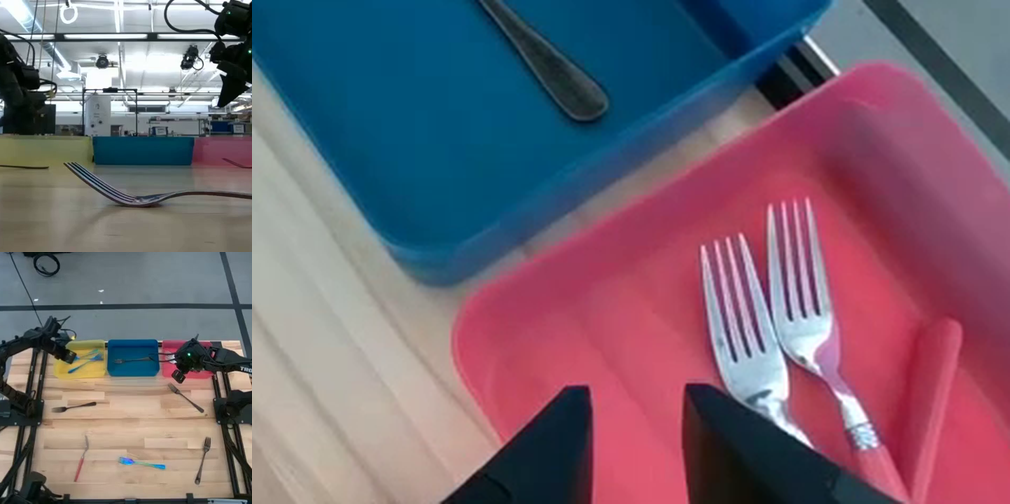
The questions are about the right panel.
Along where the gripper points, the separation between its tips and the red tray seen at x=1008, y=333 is 0.14 m.
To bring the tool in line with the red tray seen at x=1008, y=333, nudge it right.
